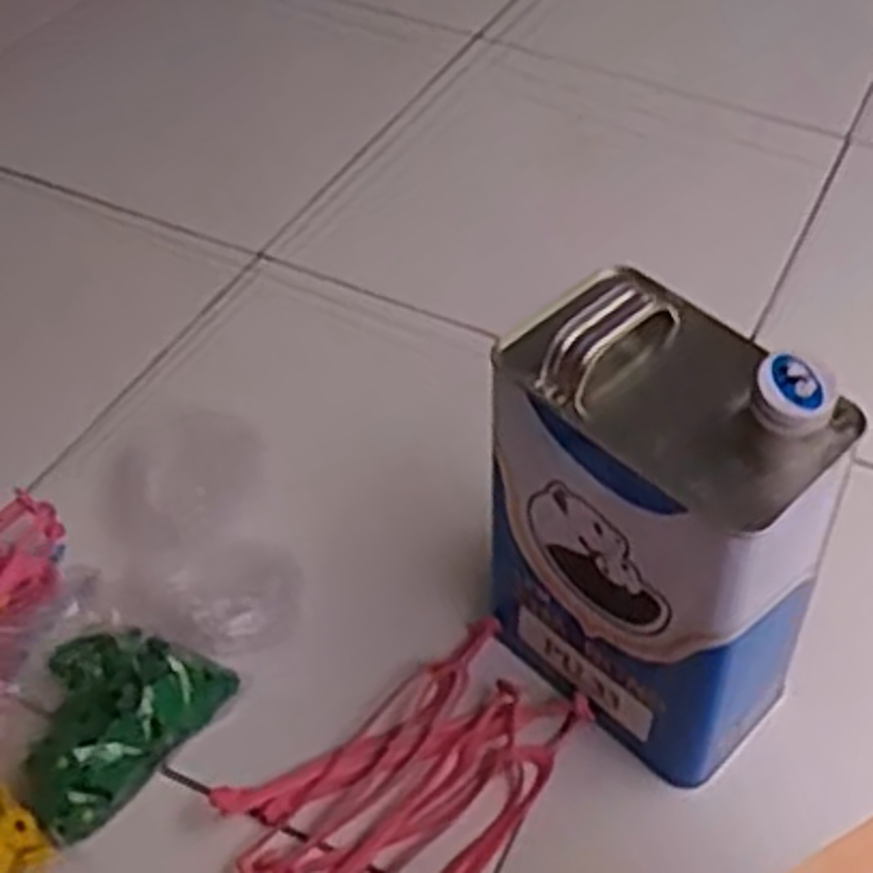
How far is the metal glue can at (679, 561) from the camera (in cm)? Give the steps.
Edge pixels: (672, 290), (672, 785)
Real span ≈ 26.8 cm
Apparent span = 785 - 290 = 495 px
Focal length ≈ 1220 px
Distance = focal length × real span / apparent span = 1220 × 26.8 / 495 = 66.1 cm
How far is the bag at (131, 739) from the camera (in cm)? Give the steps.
Edge pixels: (51, 842), (230, 669)
Real span ≈ 13.8 cm
Apparent span = √((230 - 51)² + (842 - 669)²) = 249 px
Distance = focal length × real span / apparent span = 1220 × 13.8 / 249 = 67.6 cm
